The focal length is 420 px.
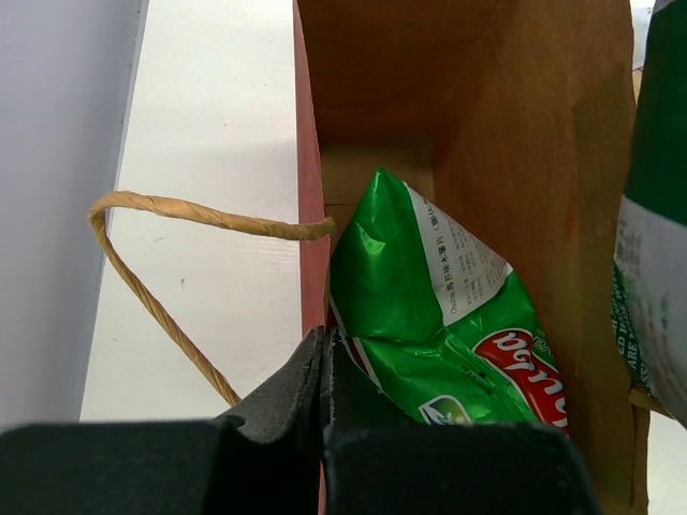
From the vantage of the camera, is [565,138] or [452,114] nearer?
[565,138]

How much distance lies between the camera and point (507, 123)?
24.3 centimetres

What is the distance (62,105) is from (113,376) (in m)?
0.26

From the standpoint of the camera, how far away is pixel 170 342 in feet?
1.30

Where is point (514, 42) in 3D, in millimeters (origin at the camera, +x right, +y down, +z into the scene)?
(89, -118, 224)

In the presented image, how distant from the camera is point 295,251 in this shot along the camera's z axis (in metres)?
0.40

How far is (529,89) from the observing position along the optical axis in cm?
21.8

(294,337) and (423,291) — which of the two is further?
(294,337)

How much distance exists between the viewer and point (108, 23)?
42.3 cm

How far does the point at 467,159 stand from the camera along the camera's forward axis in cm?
30.2

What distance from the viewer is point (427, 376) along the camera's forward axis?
0.17 m

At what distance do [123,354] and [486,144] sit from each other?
1.212ft

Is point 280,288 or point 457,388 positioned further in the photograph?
point 280,288

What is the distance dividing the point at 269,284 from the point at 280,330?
4.5 centimetres

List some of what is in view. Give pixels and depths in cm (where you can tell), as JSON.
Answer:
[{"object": "small bright green bag", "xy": [440, 311], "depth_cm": 17.9}, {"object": "tan cord handle", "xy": [151, 305]}]

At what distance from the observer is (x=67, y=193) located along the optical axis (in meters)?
0.40

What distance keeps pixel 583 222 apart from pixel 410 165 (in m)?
0.21

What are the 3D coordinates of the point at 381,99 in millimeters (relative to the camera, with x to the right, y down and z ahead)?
(24, -123, 317)
